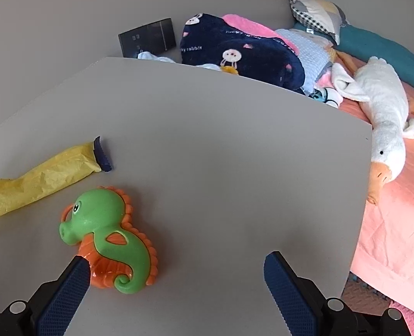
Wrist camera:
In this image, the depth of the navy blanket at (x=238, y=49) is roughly 46.3 cm.
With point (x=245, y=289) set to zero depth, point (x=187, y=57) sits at 41.5 cm.
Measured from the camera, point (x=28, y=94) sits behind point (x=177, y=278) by 19.3 cm.
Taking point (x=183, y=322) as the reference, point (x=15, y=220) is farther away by 4.4 cm.
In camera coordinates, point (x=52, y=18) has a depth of 29.5 cm.
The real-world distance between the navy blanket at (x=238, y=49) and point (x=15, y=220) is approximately 49.2 cm.
